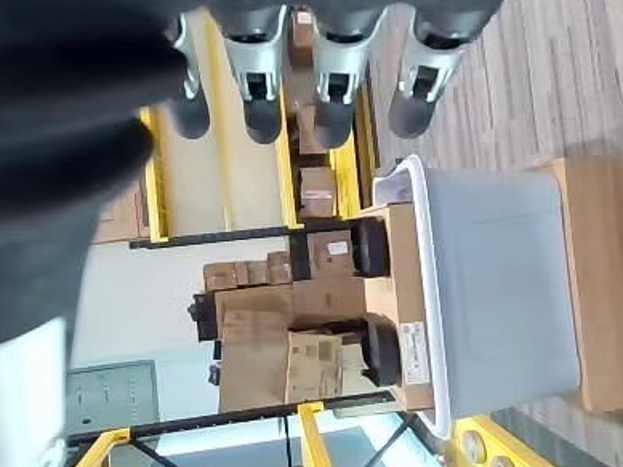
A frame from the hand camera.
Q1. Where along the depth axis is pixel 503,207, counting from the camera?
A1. 104.4 centimeters

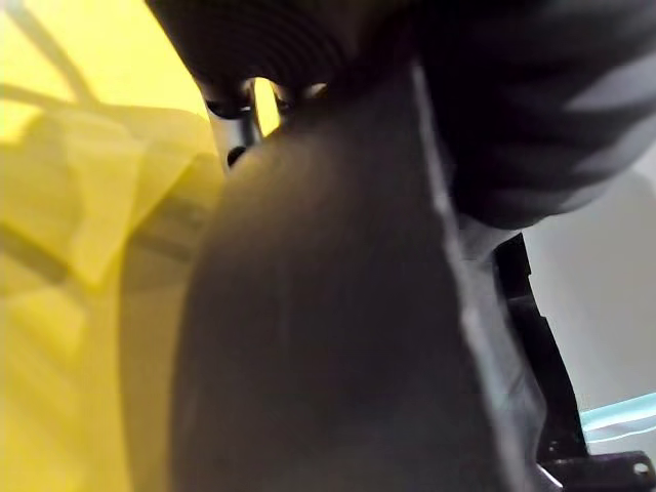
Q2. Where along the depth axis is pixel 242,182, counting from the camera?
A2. 8.8 centimeters

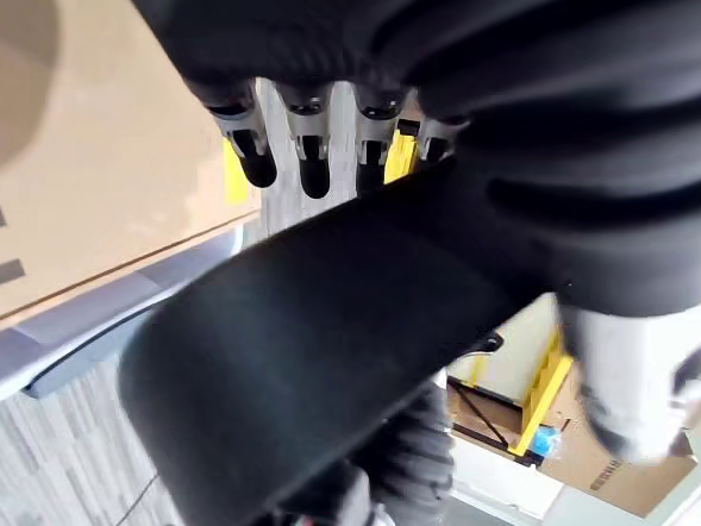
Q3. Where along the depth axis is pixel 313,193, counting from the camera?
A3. 20.6 centimeters

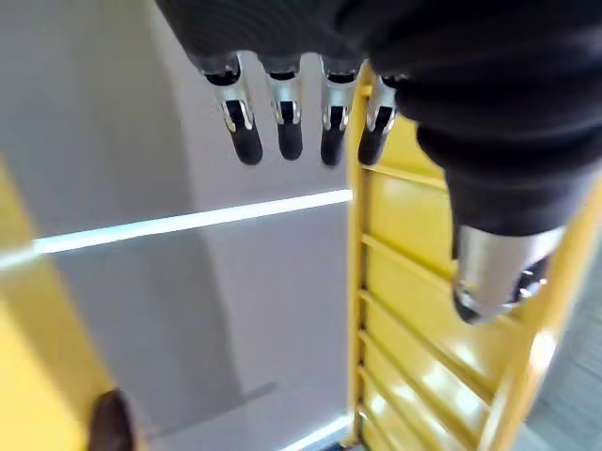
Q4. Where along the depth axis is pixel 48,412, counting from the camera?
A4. 12.2 centimeters

